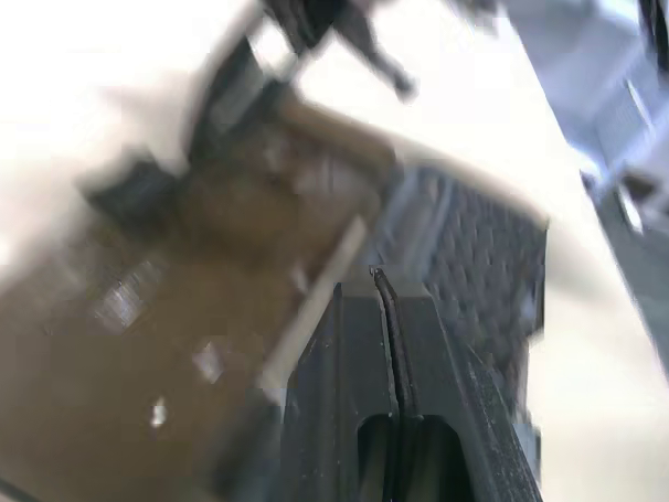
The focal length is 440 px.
1. which one is more distant the spot at pixel 474,226 or the spot at pixel 248,306
1) the spot at pixel 248,306
2) the spot at pixel 474,226
2)
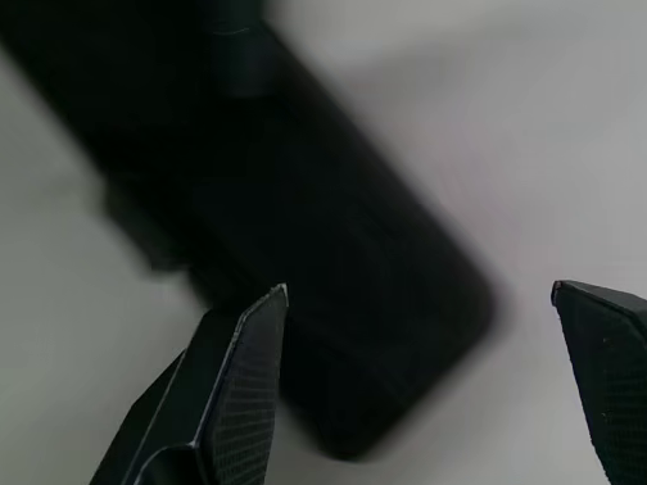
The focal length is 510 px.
2. which one is more distant the spot at pixel 111,465 or the spot at pixel 578,321
1) the spot at pixel 578,321
2) the spot at pixel 111,465
1)
